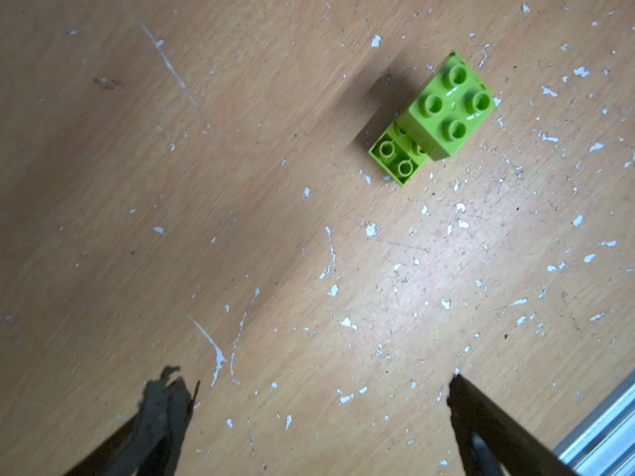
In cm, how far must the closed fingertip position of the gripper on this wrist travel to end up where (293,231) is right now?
11.3

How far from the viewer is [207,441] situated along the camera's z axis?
8.20 inches

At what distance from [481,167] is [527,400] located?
0.593 ft

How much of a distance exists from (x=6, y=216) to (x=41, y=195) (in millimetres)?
28

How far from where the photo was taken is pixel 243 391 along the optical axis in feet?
0.671

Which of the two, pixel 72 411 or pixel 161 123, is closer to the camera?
pixel 161 123

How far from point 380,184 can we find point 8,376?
304 mm

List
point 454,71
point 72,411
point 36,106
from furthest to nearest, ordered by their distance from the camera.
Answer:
point 72,411 > point 36,106 > point 454,71

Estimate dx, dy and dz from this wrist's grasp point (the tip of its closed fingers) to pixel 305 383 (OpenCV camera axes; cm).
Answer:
(-0.8, 5.4, 11.2)

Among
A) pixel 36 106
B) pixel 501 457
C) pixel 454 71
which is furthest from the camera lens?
pixel 36 106

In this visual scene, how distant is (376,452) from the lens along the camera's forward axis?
216 millimetres

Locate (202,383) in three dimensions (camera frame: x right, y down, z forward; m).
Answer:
(-0.088, 0.105, 0.202)

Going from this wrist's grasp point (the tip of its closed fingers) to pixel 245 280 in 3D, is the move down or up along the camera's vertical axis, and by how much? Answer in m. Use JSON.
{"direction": "up", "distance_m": 0.022}

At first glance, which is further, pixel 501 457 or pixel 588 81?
pixel 588 81

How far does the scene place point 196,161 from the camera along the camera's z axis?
182mm

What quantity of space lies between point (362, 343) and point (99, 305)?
0.195 m

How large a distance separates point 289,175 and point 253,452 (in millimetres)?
206

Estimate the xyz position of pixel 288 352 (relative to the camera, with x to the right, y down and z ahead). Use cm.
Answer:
(-2.2, 8.2, 20.2)

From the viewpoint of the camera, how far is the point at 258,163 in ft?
0.605

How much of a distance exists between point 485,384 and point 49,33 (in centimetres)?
38.4

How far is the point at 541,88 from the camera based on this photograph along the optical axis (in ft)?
0.615

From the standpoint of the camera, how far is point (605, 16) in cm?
18.4

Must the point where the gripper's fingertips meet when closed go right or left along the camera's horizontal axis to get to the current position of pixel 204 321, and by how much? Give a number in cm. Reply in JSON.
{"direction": "left", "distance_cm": 8.3}

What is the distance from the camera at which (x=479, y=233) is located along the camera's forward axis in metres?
0.198

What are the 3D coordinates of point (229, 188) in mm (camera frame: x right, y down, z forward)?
(-61, -32, 185)

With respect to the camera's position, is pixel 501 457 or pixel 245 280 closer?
pixel 501 457

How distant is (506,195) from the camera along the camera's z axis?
0.195 metres
